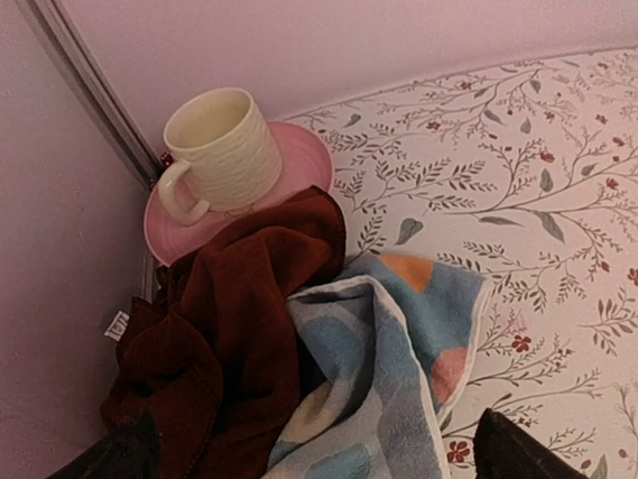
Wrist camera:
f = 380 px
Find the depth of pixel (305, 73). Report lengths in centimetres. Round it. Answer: 43 cm
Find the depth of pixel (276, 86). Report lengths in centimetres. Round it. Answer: 43 cm
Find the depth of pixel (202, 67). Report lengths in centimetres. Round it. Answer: 39 cm
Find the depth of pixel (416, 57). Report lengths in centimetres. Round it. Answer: 44 cm
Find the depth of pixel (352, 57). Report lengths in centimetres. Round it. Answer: 42 cm
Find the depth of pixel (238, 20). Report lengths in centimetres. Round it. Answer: 36 cm
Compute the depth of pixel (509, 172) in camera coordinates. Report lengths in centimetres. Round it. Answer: 34 cm
